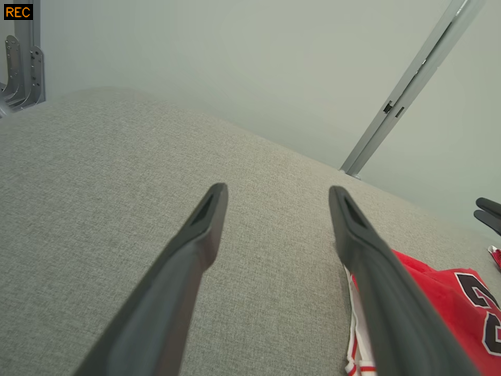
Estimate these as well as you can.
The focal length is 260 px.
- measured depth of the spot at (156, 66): 68.5 cm.
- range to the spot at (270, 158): 41.3 cm.
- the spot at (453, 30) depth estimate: 55.2 cm.
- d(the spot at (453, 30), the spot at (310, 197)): 58.9 cm.
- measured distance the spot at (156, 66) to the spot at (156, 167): 50.7 cm.
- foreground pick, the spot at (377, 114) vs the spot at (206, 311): The spot at (206, 311).
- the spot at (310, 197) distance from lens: 36.0 cm.
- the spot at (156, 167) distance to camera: 29.7 cm.
